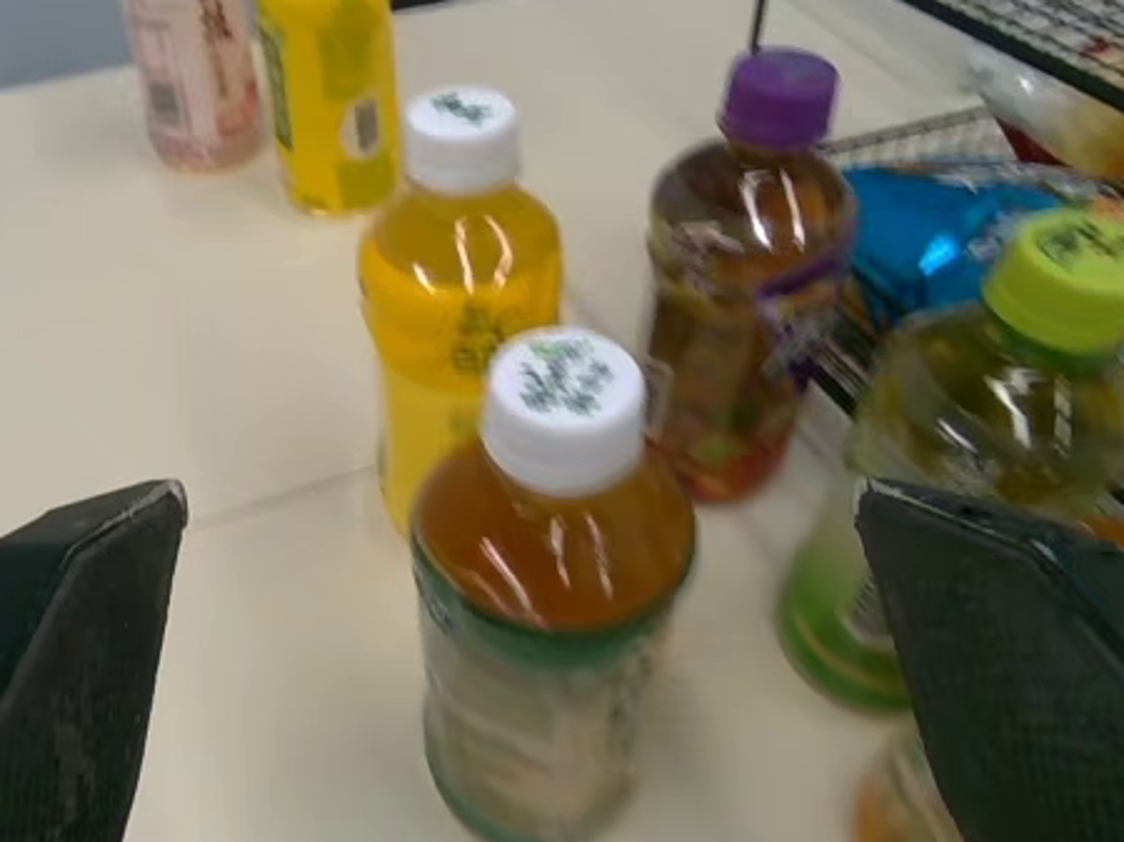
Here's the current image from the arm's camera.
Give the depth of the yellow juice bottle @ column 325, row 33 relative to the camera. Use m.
0.429 meters

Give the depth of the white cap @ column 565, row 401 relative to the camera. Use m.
0.185 meters

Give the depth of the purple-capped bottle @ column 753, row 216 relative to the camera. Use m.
0.283 meters

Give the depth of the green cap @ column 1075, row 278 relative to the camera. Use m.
0.202 meters

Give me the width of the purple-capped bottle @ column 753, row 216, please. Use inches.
2.2 inches

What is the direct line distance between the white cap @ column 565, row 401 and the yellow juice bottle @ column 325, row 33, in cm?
30.3 centimeters

